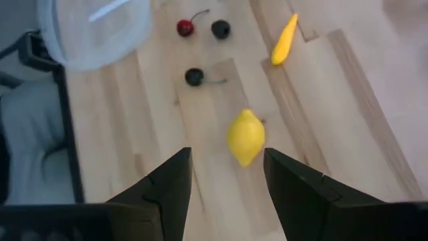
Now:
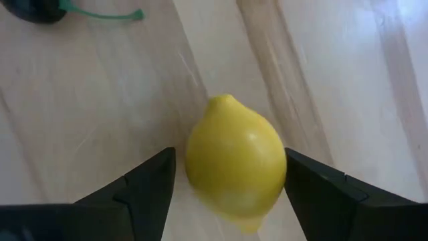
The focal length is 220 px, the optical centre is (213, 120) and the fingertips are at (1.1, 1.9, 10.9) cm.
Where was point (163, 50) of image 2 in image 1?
[234, 93]
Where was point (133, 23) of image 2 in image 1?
[223, 84]
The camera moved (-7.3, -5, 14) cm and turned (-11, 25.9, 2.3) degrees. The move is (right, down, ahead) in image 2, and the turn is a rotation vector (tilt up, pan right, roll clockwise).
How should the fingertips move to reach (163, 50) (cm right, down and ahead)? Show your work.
In image 1: (234, 93)
Lens distortion: small
Corrected for the turn = (234, 93) rotated by (11, -25.9, -2.3) degrees = (127, 46)
Parallax in x = 127 - 163 = -36 px
Pixels from centre = 127 - 213 = -86 px
Depth = (focal length * move right - pixels from centre * move ahead) / parallax = (220 * (-7.3) - (-86) * 14) / (-36) = (-1606 - (-1204)) / (-36) = -402 / (-36) = 11.2 cm
Right of the camera = (x - centre x) * depth / focal length = (163 - 213) * 11.2 / 220 = -2.5 cm
Down from the camera = (y - centre y) * depth / focal length = (50 - 120) * 11.2 / 220 = -3.6 cm
Offset = (right, down, depth) - fingertips = (-2.5, -3.6, 11.2) - (1.1, 1.9, 10.9) = (-3.6, -5.5, 0.3) cm
Between the fingers? no
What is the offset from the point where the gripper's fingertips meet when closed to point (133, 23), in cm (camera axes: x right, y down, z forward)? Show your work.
In image 1: (223, 84)
Lens distortion: small
Corrected for the turn = (223, 84) rotated by (11, -25.9, -2.3) degrees = (113, 34)
Parallax in x = 113 - 133 = -20 px
Pixels from centre = 113 - 213 = -100 px
Depth = (focal length * move right - pixels from centre * move ahead) / parallax = (220 * (-7.3) - (-100) * 14) / (-20) = (-1606 - (-1400)) / (-20) = -206 / (-20) = 10.3 cm
Right of the camera = (x - centre x) * depth / focal length = (133 - 213) * 10.3 / 220 = -3.7 cm
Down from the camera = (y - centre y) * depth / focal length = (23 - 120) * 10.3 / 220 = -4.5 cm
Offset = (right, down, depth) - fingertips = (-3.7, -4.5, 10.3) - (1.1, 1.9, 10.9) = (-4.8, -6.4, -0.6) cm
Between the fingers? no
